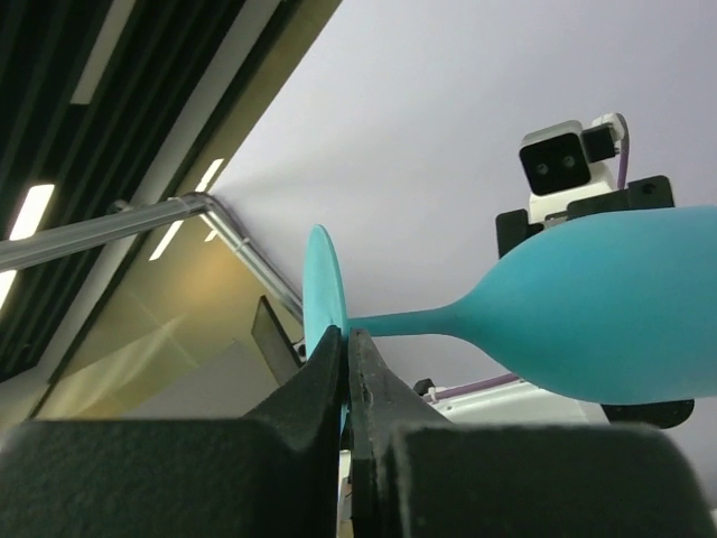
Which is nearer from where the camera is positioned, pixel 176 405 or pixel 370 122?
pixel 370 122

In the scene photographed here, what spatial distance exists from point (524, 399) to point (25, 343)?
158.50 inches

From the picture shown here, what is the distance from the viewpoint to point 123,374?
357.4 centimetres

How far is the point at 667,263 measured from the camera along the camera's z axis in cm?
16.2

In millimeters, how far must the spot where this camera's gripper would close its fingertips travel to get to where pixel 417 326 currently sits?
36

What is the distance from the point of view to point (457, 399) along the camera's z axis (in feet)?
1.56

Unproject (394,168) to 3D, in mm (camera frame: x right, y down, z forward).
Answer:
(58, -161, 785)

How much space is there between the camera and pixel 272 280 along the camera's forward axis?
2.977 ft

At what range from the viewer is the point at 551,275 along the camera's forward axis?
170mm

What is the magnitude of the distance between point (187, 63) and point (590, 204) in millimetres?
2485

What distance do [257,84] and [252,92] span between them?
0.05 m

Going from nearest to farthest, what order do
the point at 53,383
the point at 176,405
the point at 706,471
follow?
the point at 706,471, the point at 176,405, the point at 53,383

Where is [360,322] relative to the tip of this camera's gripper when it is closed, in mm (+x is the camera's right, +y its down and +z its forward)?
(4, -2, 13)

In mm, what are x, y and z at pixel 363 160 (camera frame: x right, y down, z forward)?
(8, -178, 803)

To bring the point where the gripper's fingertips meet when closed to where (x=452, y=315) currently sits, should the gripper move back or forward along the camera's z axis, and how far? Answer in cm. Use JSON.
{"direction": "forward", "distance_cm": 3.0}

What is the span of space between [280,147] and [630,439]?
0.87 meters

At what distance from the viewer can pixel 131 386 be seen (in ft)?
11.69

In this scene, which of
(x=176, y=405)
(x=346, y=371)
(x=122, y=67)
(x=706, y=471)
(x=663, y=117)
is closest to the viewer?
(x=346, y=371)

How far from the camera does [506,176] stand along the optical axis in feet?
2.36

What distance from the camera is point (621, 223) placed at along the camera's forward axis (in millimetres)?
177

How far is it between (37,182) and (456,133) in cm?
226.4

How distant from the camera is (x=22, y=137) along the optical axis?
199.7 centimetres

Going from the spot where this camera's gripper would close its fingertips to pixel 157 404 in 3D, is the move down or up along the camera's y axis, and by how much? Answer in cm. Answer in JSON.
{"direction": "down", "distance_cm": 63.3}

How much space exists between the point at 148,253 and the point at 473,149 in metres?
2.89

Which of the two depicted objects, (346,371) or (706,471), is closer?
(346,371)

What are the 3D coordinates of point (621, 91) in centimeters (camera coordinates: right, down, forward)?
(34.1, -23.1, 63.2)

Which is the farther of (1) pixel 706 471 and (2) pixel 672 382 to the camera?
(1) pixel 706 471
